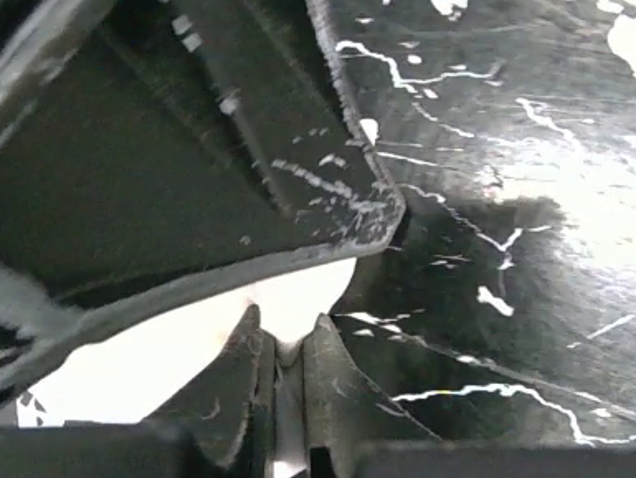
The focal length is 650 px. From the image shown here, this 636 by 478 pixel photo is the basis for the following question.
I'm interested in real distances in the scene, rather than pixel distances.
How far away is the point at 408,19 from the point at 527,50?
0.091ft

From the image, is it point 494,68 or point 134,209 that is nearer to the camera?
point 134,209

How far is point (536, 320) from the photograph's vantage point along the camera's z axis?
14.1cm

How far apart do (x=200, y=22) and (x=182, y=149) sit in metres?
0.017

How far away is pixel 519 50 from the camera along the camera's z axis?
143mm

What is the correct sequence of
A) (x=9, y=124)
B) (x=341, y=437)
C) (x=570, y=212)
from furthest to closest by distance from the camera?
(x=570, y=212), (x=341, y=437), (x=9, y=124)

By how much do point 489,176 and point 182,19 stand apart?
88mm

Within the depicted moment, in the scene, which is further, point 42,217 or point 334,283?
point 334,283

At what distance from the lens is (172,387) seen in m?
0.164

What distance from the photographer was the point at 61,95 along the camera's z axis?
71mm

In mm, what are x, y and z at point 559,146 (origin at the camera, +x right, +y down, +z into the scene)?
(52, -20, 140)

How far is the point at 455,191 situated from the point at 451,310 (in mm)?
27

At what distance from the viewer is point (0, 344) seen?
0.063 m

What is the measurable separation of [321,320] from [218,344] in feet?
0.102

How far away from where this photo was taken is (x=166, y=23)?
7.5 centimetres

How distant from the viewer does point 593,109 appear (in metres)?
0.139

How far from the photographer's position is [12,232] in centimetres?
6.8

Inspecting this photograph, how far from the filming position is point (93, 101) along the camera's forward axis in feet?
0.242

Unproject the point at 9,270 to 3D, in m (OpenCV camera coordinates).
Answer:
(-0.033, 0.003, 0.067)

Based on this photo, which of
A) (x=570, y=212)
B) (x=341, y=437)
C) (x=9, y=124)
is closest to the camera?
(x=9, y=124)

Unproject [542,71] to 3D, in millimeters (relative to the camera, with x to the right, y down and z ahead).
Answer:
(49, -36, 141)

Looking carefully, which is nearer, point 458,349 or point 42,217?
point 42,217

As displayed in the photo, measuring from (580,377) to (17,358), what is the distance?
0.116 m
